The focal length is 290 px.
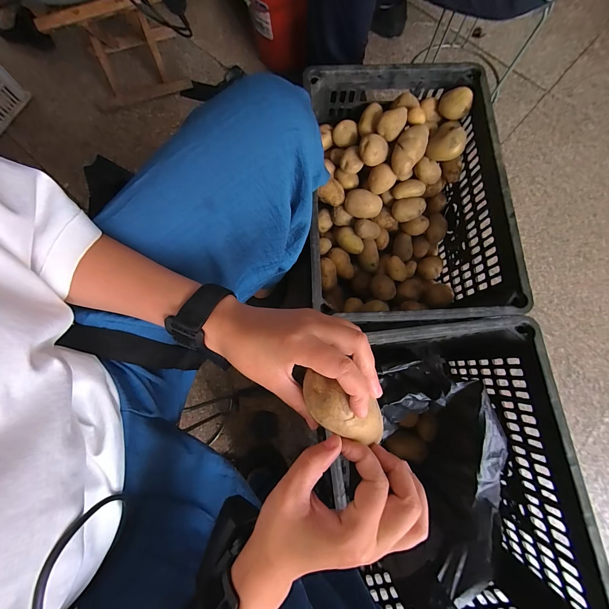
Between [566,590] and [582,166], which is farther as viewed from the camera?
[582,166]

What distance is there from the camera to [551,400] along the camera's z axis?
418 mm

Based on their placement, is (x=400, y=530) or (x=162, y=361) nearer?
(x=400, y=530)

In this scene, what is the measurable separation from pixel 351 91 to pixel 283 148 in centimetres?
42.0

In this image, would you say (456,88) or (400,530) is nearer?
(400,530)

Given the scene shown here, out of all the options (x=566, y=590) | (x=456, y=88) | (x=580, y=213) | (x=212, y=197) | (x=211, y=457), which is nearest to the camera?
(x=212, y=197)

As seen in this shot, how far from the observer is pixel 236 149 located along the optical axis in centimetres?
27.0

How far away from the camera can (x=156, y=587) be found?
26.9 cm

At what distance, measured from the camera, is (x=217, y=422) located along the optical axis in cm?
67.3

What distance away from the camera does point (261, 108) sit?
0.26m

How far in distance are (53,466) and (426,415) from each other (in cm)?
63.2

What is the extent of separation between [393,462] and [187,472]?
0.811 ft

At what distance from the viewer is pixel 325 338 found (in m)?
0.21

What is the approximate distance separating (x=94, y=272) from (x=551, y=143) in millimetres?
1156

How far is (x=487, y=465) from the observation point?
42.3 centimetres

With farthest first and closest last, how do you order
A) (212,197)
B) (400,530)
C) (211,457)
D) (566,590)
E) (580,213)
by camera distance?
(580,213)
(566,590)
(211,457)
(212,197)
(400,530)

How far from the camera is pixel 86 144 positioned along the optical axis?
0.84 metres

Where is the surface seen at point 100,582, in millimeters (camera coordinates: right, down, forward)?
(-187, 254, 266)

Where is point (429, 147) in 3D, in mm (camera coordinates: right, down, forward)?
(242, -304, 561)

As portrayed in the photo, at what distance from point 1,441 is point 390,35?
1.26m

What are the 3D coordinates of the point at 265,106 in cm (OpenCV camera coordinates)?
(-3.5, -17.8, 26.0)

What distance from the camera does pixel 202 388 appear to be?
2.272ft

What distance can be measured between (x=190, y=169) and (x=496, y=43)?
47.63 inches
